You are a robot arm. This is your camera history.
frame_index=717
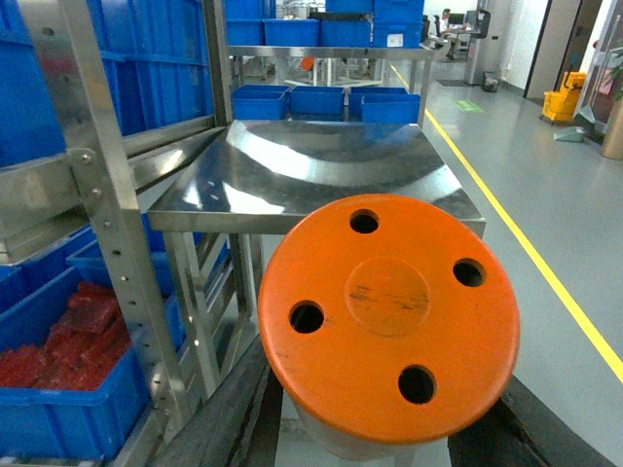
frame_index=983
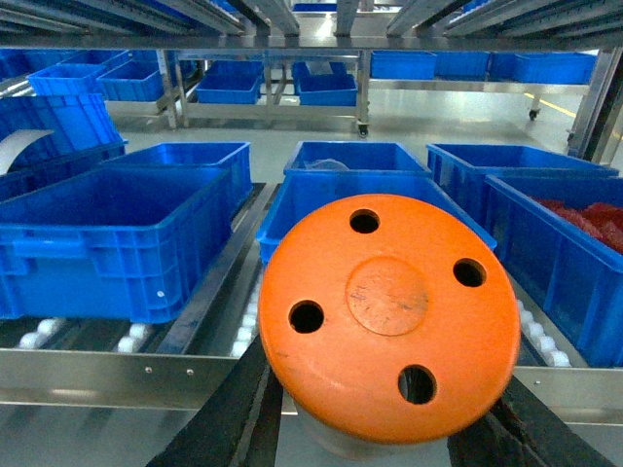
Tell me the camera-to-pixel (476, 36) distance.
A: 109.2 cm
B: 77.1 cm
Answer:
A
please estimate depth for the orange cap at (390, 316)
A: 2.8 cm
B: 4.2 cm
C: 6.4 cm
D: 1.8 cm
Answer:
C
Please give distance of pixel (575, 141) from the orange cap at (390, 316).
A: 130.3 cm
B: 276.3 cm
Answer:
A
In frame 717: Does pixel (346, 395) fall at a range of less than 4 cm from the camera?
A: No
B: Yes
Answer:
A
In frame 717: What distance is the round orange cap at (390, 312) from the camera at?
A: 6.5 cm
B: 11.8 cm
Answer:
A
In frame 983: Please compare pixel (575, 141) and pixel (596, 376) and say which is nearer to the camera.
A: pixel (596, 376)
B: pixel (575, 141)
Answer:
A
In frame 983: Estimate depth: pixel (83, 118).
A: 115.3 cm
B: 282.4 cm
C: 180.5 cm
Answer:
A
